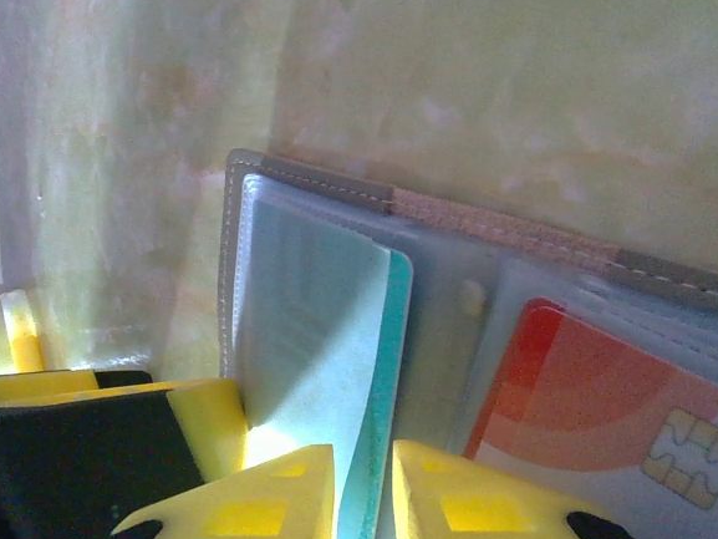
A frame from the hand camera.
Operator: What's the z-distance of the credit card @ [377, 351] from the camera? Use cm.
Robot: 9.9 centimeters
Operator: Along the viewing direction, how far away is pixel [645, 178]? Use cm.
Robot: 7.2 centimeters
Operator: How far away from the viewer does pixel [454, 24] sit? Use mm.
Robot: 92 millimeters
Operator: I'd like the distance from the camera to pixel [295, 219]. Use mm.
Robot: 114 millimeters
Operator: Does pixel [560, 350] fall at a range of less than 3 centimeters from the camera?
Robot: no
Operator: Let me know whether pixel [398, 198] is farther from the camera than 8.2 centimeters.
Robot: yes
